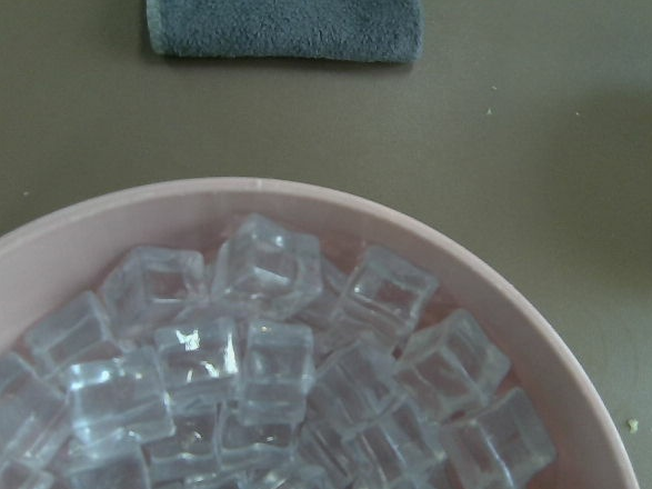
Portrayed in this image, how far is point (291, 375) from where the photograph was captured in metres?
0.162

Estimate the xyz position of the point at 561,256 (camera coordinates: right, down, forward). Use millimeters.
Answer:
(112, 6, 241)

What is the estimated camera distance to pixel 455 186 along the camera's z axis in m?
0.240

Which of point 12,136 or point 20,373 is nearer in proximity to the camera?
point 20,373

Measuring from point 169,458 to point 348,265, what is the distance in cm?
7.9

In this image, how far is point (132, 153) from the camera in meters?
0.224

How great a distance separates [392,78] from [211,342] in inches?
6.17

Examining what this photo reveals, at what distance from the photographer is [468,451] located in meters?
0.168

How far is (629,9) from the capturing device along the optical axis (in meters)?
0.271

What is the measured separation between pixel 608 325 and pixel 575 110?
0.107 metres

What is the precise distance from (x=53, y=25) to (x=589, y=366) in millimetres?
286

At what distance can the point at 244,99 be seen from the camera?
0.235m

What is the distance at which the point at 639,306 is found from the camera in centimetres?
24.1

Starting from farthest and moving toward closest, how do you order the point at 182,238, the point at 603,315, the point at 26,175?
the point at 603,315 > the point at 26,175 > the point at 182,238

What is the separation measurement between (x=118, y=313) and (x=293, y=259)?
0.052m

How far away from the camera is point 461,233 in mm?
237

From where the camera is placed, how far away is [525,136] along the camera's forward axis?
0.250 metres

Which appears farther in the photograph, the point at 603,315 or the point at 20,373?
the point at 603,315

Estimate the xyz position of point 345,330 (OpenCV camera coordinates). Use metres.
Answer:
(0.006, 0.027, 0.162)

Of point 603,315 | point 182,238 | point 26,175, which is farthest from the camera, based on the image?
point 603,315

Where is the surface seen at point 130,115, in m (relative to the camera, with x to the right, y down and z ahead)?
(-0.086, -0.057, 0.227)

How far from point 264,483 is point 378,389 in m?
0.046
